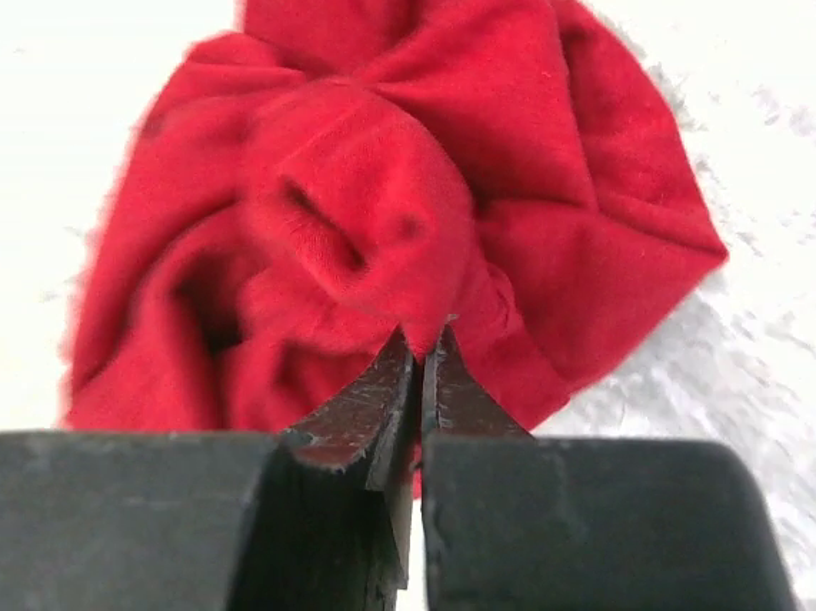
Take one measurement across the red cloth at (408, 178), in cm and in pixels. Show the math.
Actual span ≈ 20.3 cm
Opposite edges: (125, 178), (692, 178)
Span in pixels = 692 - 125 = 567 px
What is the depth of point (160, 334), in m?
0.19
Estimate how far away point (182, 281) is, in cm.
19.3
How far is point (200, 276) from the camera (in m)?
0.20
